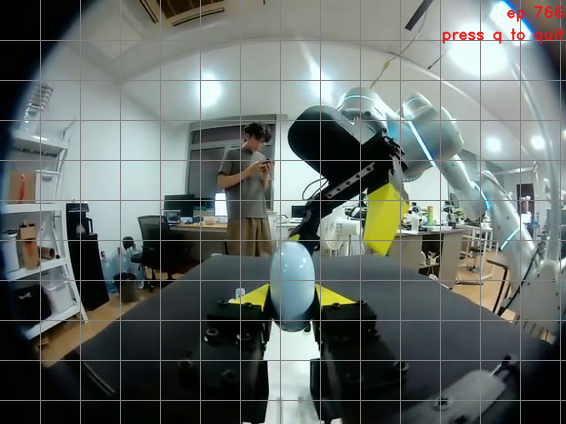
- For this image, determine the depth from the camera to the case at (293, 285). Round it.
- 10 centimeters
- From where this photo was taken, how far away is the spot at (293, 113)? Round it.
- 266 centimeters
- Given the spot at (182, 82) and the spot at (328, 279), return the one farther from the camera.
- the spot at (182, 82)
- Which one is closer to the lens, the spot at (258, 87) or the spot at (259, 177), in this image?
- the spot at (259, 177)
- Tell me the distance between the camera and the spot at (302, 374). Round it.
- 14 centimeters
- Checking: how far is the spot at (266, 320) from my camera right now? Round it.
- 9 centimeters
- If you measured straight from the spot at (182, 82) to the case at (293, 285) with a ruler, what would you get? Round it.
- 257 centimeters
